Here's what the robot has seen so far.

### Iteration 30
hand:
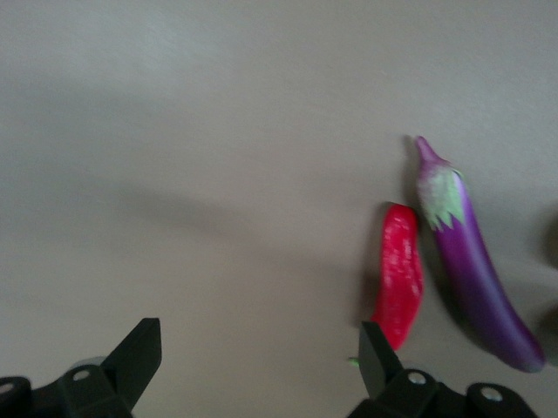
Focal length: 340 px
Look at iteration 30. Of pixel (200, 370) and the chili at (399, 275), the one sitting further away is pixel (200, 370).

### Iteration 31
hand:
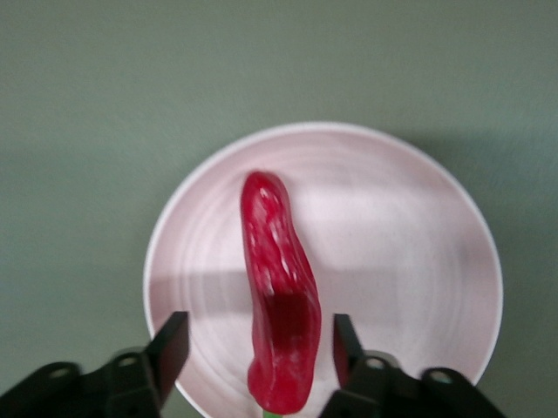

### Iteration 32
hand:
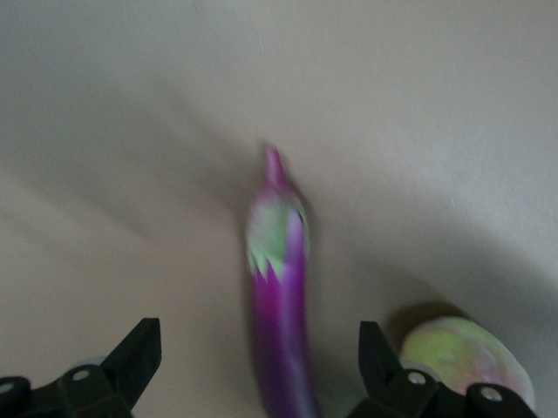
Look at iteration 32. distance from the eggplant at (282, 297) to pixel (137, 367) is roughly 10 cm
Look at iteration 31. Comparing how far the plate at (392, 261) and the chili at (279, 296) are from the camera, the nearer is the chili.
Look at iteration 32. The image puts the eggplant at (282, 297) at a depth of 21 cm.
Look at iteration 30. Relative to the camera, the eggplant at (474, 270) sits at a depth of 28 cm.
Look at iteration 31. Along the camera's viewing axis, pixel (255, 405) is 22 cm out.
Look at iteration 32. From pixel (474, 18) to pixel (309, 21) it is 9 cm.
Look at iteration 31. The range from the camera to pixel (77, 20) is 20 cm.
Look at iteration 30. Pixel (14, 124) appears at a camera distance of 31 cm.
